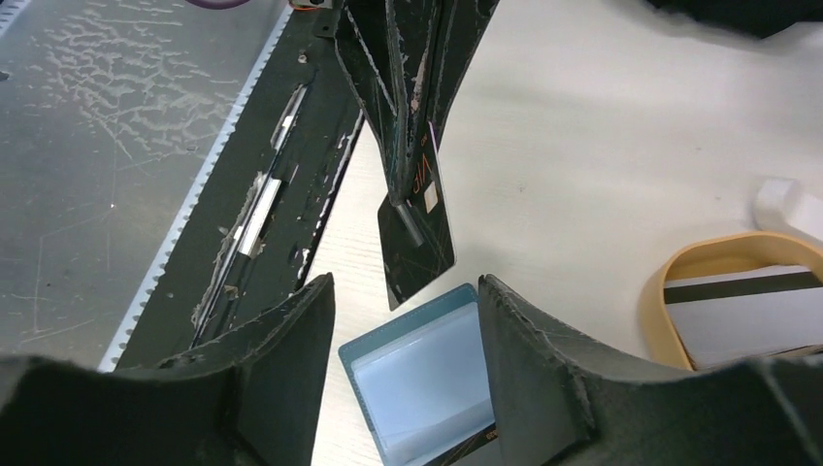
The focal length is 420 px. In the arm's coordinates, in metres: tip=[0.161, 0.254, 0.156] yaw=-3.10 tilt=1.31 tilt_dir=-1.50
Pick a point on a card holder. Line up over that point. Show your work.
Card holder: at (415, 361)
Spot straight below the gripper: (430, 345)
Offset right in the image ≈ -0.010 m
Offset up in the image ≈ -0.010 m
Image right, in the arm's axes = (cos(yaw), sin(yaw)) = (cos(-3.10), sin(-3.10)) = (-0.999, -0.042)
Image up, in the arm's axes = (-sin(yaw), cos(yaw)) = (0.042, -0.999)
Move = offset right × image right + offset up × image up = -0.010 × (-0.999, -0.042) + (-0.010) × (0.042, -0.999) = (0.010, 0.010) m
Target = tip + move = (0.161, 0.254) + (0.010, 0.010) = (0.171, 0.264) m
Length of the move = √(0.010² + 0.010²) = 0.014 m
Lined up already (within 0.02 m)? 0.014 < 0.02, so yes
